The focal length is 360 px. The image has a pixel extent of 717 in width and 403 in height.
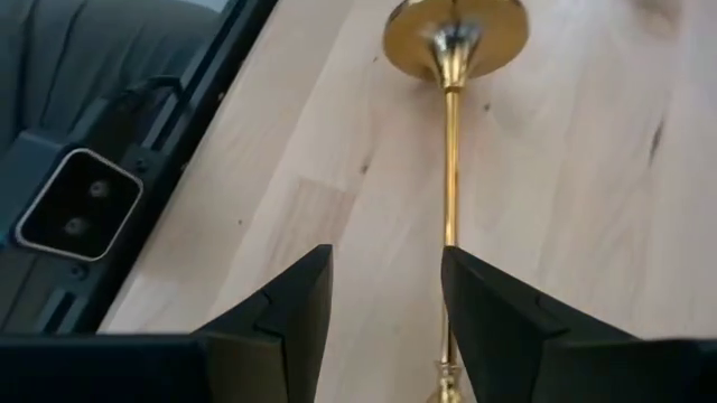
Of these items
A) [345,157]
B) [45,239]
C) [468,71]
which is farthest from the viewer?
[345,157]

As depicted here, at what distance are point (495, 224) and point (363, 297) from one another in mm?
74

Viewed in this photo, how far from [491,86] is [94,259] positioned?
0.217 m

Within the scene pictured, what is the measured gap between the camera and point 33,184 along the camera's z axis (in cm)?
13.5

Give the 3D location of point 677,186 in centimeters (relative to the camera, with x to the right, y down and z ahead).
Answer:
(16.0, -0.6, 17.9)

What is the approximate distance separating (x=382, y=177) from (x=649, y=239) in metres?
0.131

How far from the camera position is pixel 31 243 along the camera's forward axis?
0.451 ft

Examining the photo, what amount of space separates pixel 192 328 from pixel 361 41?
18.1cm

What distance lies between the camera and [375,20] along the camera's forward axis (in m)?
0.221

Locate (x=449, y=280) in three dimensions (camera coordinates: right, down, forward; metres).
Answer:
(0.025, 0.022, 0.098)

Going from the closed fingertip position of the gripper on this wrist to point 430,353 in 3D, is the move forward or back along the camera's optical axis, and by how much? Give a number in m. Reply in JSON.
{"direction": "forward", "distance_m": 0.053}

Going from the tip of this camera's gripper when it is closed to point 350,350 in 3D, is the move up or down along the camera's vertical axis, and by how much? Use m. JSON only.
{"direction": "down", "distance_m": 0.050}

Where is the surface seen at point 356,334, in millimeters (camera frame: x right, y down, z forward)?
(0, 62, 166)

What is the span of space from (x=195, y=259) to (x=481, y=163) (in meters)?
0.153

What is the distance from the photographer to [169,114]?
0.656ft

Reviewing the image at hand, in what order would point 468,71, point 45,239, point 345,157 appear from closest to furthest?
point 45,239 < point 468,71 < point 345,157

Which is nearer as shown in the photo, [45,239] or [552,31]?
[45,239]

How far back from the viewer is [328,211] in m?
0.185

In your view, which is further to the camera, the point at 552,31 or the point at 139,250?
the point at 552,31

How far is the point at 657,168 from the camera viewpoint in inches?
7.20

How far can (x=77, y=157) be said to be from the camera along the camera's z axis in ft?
0.474

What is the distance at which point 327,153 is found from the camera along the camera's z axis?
195mm

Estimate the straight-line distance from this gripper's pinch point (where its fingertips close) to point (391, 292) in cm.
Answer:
6.7

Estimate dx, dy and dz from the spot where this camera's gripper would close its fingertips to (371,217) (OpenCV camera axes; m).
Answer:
(-0.003, -0.009, 0.073)

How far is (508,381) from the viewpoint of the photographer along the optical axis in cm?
7.0

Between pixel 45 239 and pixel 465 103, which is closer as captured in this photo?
pixel 45 239
